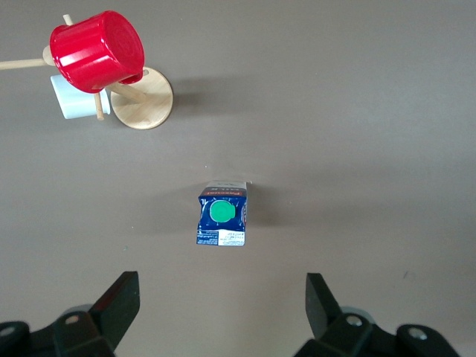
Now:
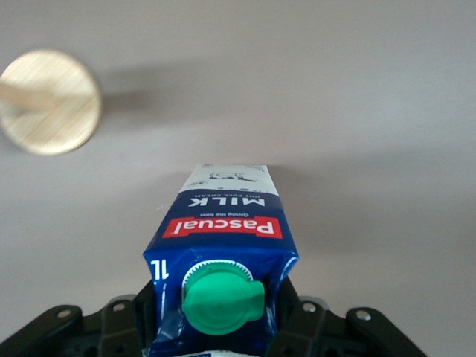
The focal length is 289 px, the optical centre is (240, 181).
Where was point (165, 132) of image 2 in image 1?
[211, 119]
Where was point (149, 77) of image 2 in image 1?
[203, 85]
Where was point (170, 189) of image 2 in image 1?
[212, 154]
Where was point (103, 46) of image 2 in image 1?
[177, 65]
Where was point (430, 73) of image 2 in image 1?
[376, 91]
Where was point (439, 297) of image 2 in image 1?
[376, 231]
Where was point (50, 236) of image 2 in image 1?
[136, 181]
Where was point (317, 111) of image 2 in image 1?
[305, 111]
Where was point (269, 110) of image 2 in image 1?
[276, 109]
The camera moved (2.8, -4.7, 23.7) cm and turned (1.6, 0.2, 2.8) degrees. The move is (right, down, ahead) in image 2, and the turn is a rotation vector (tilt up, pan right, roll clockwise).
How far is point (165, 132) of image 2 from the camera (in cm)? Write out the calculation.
Match in image 1: (211, 119)
Lens distortion: small
With the camera's turn undone = (211, 119) rotated by (-1.6, -0.2, -2.8) degrees = (207, 129)
Shift in x = 207 − 165 = 42 px
Pixels from centre = 207 − 240 = -33 px
Depth = (focal length × move right − pixels from centre × move ahead) / shift = (289 × 2.8 − (-33) × 23.7) / 42 = (809.2 − (-782.1)) / 42 = 1591.3 / 42 = 37.9 cm
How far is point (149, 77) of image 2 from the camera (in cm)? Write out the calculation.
Match in image 1: (203, 85)
Lens distortion: small
With the camera's turn undone = (203, 85) rotated by (-1.6, -0.2, -2.8) degrees = (198, 96)
Shift in x = 198 − 149 = 49 px
Pixels from centre = 198 − 240 = -42 px
Depth = (focal length × move right − pixels from centre × move ahead) / shift = (289 × 2.8 − (-42) × 23.7) / 49 = (809.2 − (-995.4)) / 49 = 1804.6 / 49 = 36.8 cm
